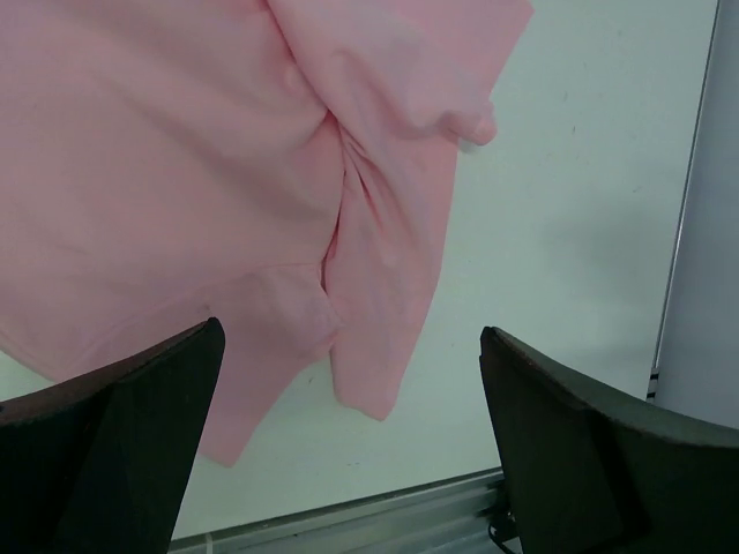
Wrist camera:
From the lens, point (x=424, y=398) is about 41.9 centimeters away.
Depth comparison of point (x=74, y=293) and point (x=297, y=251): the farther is point (x=297, y=251).
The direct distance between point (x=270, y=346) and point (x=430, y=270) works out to 15.5 centimeters.
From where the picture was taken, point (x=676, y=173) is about 61.0 centimeters away.
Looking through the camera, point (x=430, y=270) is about 40.0 centimeters away.
